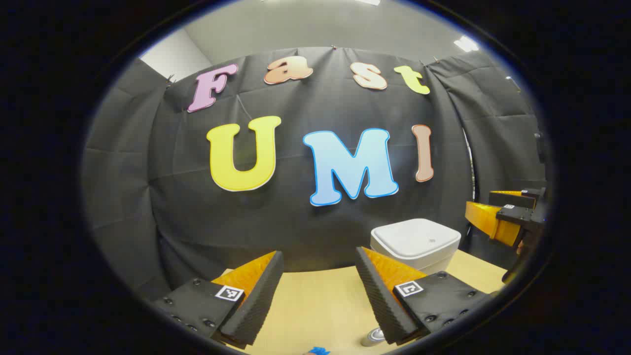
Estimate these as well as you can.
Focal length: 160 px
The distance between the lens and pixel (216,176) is 0.545 metres.
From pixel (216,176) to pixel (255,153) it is 0.197 metres.
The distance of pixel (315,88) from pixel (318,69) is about 0.139 metres.
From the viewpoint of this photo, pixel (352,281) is 0.518 metres away.
